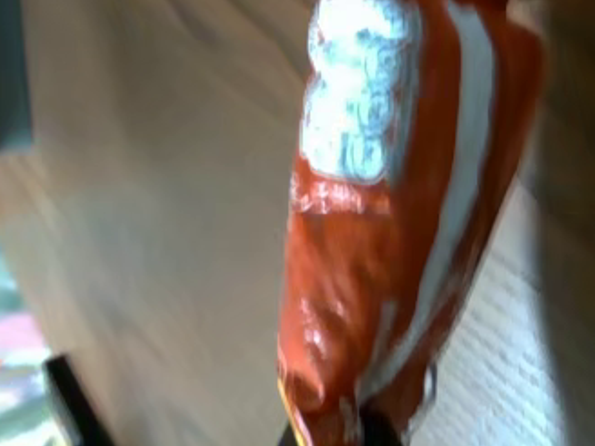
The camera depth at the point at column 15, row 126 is 16.8 inches.
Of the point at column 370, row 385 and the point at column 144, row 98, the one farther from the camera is the point at column 144, row 98.
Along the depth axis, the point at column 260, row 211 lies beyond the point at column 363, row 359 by 4.4 inches.
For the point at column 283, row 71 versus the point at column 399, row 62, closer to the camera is the point at column 399, row 62.
